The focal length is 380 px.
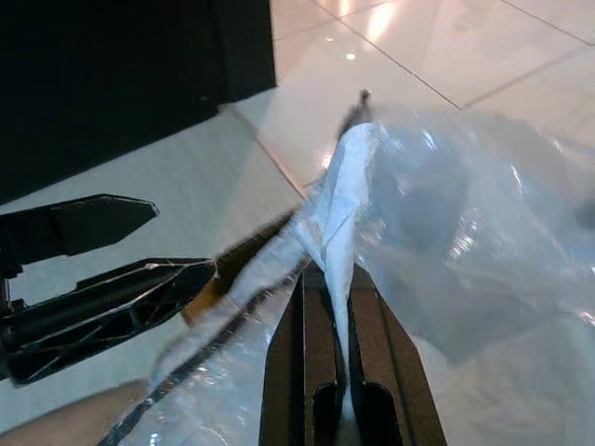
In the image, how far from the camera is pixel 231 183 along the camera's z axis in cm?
88.5

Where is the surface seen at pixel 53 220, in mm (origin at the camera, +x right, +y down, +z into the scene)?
(-118, 1, 181)

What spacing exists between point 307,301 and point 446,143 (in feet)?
0.242

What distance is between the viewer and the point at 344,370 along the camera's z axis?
2.85 inches

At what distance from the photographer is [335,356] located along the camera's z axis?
0.071 meters

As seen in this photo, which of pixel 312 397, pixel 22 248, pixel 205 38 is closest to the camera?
pixel 312 397

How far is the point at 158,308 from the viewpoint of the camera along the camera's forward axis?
145mm

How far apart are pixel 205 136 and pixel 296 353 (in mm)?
905

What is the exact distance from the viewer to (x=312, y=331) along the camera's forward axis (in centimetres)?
7.5

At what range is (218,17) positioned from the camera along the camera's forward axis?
0.850m

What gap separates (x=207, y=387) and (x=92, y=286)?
57 millimetres

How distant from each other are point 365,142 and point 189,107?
889 millimetres

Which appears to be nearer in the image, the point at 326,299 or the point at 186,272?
the point at 326,299

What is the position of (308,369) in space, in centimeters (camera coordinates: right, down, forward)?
(0.2, 2.7, 6.8)

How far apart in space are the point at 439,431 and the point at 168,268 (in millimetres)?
116

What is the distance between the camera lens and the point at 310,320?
7.7 centimetres

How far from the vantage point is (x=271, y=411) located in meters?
0.064

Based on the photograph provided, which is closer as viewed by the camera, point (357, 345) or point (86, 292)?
point (357, 345)

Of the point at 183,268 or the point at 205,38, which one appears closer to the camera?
the point at 183,268

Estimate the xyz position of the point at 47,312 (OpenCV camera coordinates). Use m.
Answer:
(-0.086, 0.032, 0.129)

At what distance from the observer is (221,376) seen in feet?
0.453

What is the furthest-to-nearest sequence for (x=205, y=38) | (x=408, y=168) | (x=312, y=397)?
(x=205, y=38)
(x=408, y=168)
(x=312, y=397)

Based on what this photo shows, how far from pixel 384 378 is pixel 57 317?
0.384 feet
